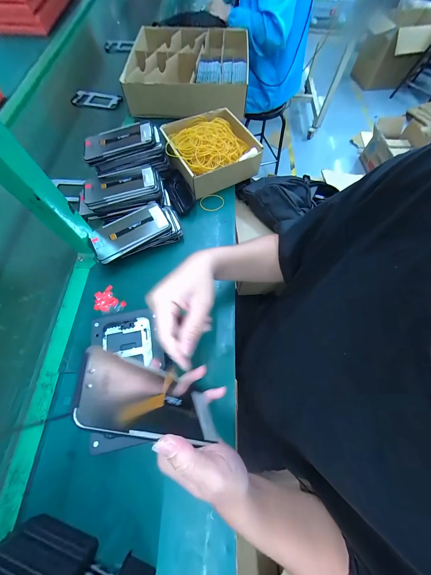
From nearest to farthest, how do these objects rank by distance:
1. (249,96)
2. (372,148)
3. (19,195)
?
1. (19,195)
2. (249,96)
3. (372,148)

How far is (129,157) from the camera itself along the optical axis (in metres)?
0.463

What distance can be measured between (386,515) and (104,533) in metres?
0.351

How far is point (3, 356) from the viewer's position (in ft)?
1.290

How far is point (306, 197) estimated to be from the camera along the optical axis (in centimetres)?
51.4

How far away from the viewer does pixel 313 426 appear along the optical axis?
27.6cm

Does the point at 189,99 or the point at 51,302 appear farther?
the point at 189,99

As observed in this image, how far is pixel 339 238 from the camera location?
26.8 centimetres

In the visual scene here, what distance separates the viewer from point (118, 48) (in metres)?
0.833

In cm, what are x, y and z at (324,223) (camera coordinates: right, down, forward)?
(15.1, -8.8, 29.1)

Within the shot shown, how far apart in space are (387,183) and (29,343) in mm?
610

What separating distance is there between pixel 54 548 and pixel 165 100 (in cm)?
93.7

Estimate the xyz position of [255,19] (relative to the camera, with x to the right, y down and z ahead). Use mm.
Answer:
(154, -1026, 804)

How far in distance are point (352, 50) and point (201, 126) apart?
2.229m

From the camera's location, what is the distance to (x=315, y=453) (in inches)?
10.38

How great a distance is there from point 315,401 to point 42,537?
39.1cm

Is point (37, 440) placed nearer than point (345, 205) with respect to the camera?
No

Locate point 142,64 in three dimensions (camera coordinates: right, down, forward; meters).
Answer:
(-0.219, -0.669, 0.628)

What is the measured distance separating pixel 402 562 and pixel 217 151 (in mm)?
637

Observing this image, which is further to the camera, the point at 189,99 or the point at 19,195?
the point at 189,99

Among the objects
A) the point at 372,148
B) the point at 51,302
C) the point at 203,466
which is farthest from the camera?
the point at 372,148

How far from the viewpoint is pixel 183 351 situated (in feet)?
0.769

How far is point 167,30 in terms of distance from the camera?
2.243 feet
